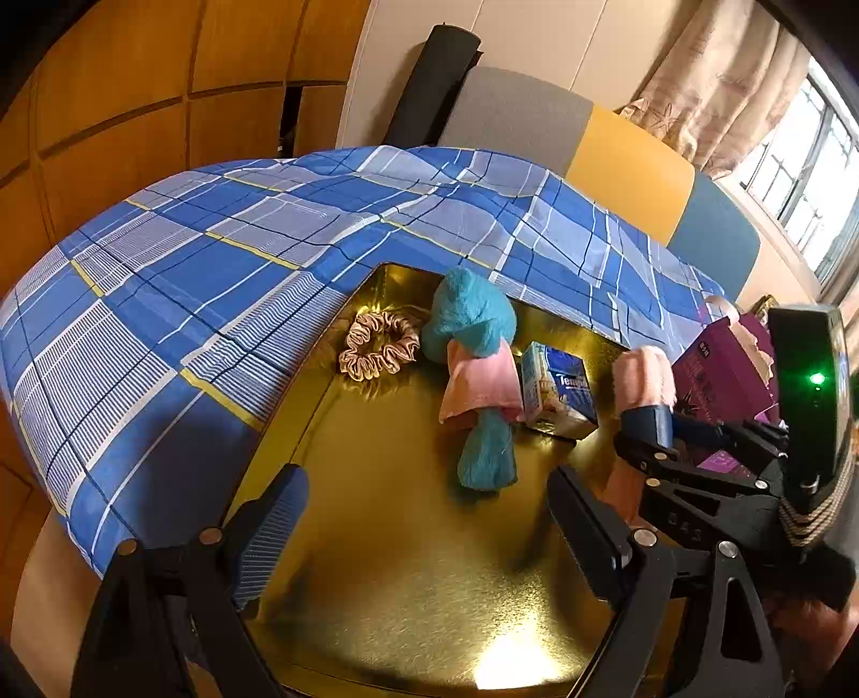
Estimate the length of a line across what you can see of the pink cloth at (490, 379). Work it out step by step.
Physical size: about 4.3 cm
Edges: (449, 381), (518, 379)
Size in the image = sqrt((518 - 449)^2 + (381 - 379)^2) = 69 px
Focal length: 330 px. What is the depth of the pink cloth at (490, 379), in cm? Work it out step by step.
Depth = focal length * physical size / size in the image = 330 * 4.3 / 69 = 20.6 cm
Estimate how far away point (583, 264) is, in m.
0.53
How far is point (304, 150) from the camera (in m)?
0.92
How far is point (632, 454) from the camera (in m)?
0.17
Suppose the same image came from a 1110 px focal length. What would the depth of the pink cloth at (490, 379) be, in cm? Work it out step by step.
Depth = focal length * physical size / size in the image = 1110 * 4.3 / 69 = 69.2 cm
